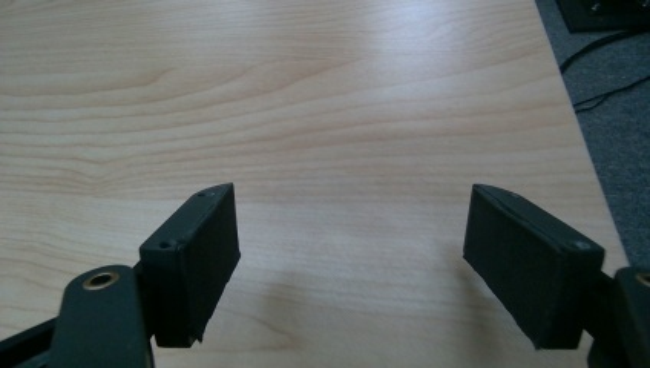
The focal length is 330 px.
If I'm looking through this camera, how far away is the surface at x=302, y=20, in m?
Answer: 0.197 m
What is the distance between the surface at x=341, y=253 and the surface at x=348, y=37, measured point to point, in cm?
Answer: 12.3 cm
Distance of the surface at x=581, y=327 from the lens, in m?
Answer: 0.070 m
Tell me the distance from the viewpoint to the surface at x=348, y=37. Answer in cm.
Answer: 18.2 cm
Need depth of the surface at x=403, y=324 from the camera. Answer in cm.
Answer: 10.3 cm
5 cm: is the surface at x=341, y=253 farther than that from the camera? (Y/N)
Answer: Y
